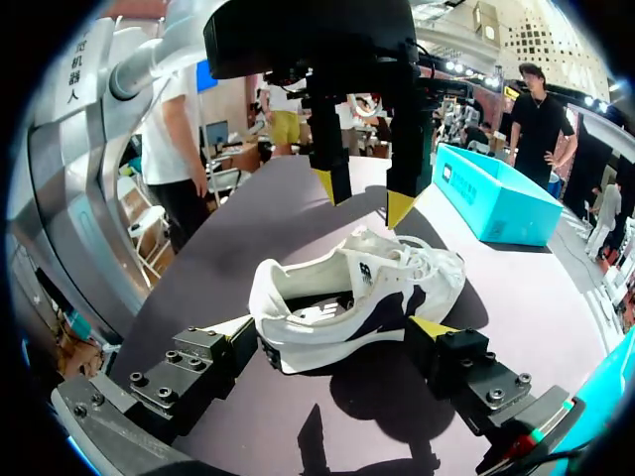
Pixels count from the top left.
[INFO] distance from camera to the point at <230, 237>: 391 mm
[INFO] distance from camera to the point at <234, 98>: 3352 mm
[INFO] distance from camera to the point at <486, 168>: 593 mm
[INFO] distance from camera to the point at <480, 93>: 3096 mm
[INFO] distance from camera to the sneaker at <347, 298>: 235 mm
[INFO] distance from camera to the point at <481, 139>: 2596 mm
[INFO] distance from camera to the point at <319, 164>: 160 mm
